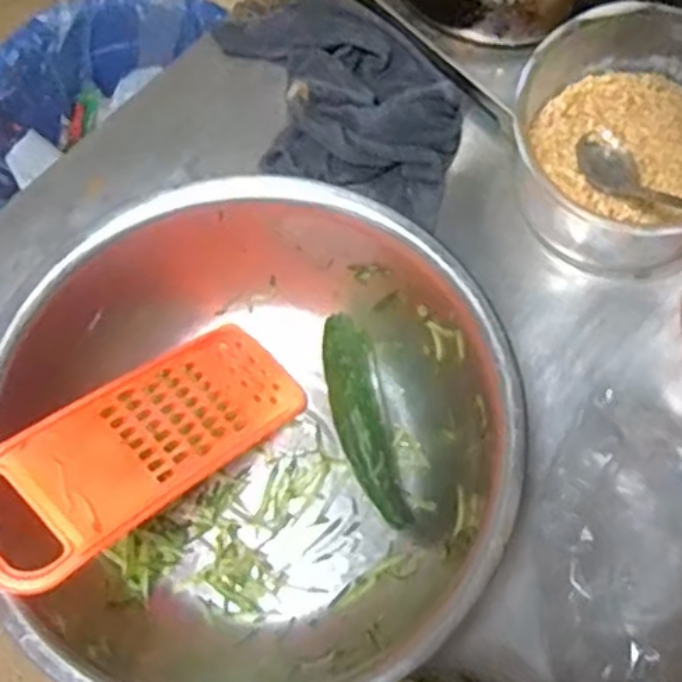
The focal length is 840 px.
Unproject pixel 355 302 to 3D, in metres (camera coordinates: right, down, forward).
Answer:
(0.011, -0.028, 0.631)

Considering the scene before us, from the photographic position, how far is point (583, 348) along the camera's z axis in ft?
2.087

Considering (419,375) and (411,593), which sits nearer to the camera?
(411,593)

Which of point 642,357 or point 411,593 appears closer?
point 411,593

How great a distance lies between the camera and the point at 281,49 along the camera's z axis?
0.720m

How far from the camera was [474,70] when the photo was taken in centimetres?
70.4

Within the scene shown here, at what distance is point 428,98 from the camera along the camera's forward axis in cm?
67.2

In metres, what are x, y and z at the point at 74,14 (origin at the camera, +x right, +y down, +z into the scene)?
(-0.361, -0.442, 1.199)

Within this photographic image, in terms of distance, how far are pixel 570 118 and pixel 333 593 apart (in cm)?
41.2

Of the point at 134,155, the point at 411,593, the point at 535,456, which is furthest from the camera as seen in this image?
the point at 134,155

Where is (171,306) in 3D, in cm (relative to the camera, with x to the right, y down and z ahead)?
(-12.3, -2.4, 62.1)

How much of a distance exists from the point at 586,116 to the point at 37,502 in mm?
495

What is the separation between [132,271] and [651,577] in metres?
0.419

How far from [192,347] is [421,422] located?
0.175 meters

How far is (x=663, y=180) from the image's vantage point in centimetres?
64.7

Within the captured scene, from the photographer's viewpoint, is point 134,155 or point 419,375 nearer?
point 419,375

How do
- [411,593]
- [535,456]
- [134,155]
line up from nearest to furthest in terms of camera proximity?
[411,593], [535,456], [134,155]

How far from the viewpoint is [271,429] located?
0.606 meters

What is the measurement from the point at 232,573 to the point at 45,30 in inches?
35.44

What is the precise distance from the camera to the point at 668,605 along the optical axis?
1.823 ft

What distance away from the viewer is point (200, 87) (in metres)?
0.723

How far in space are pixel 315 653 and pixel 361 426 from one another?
0.158 metres

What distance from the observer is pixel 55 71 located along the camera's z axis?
1.229 metres
